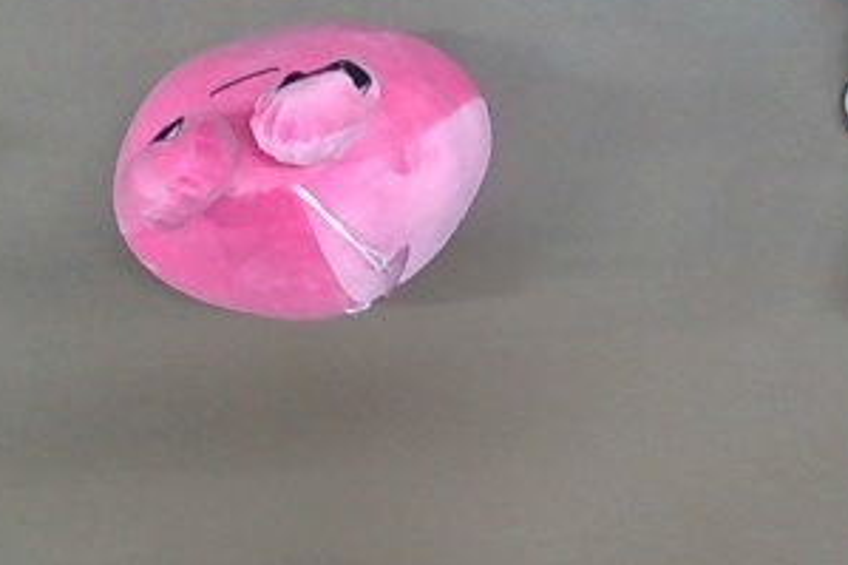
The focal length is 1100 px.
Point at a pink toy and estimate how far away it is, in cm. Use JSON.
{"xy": [299, 166], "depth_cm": 47.8}
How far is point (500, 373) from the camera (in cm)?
65.6
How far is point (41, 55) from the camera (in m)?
0.627
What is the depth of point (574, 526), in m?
0.672
